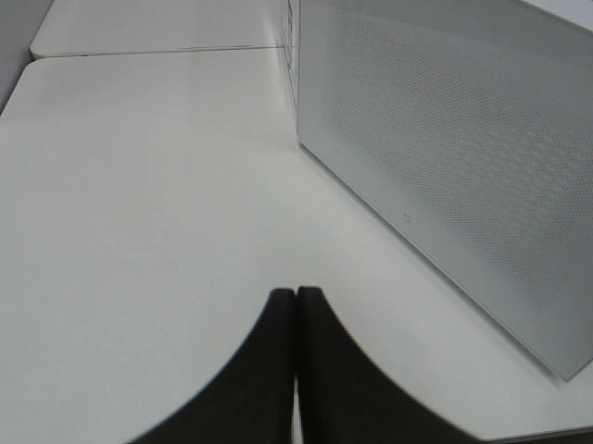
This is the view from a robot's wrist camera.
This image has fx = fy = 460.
[request] Say the depth of the microwave door near (463, 157). I need it in inches. Digits only.
[reply] 13.5
[request] What depth would a depth sensor at the camera report for the point at (518, 109) (inches)? Digits only.
[reply] 11.4
[request] Work out how far the point at (490, 87) is from the camera's viewpoint. I need it in inches. Digits only.
[reply] 11.8
